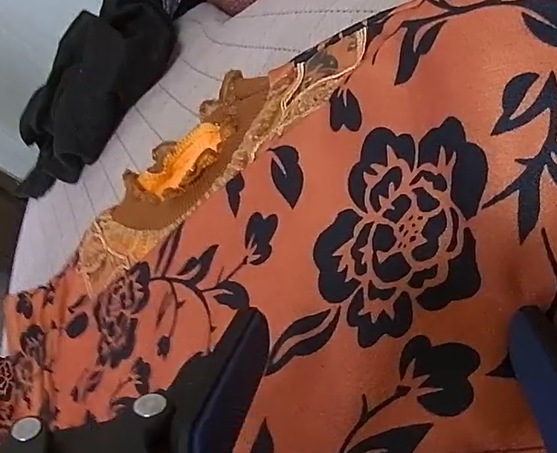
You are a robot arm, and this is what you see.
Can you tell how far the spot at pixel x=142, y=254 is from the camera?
28.0 cm from the camera.

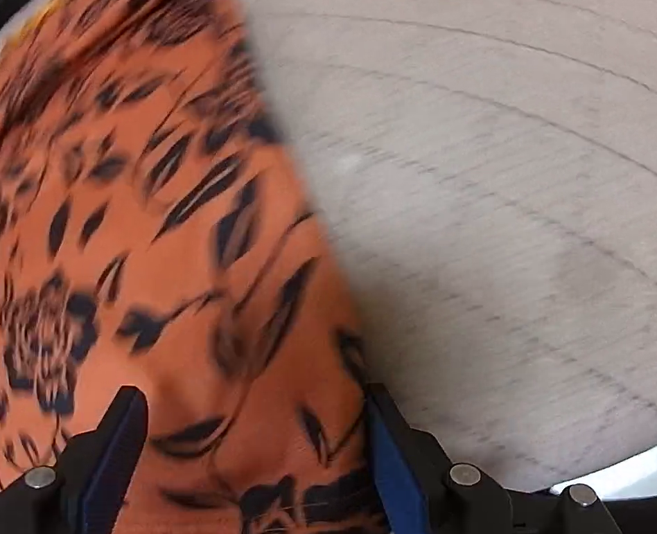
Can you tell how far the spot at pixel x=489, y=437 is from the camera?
10.5 cm from the camera.

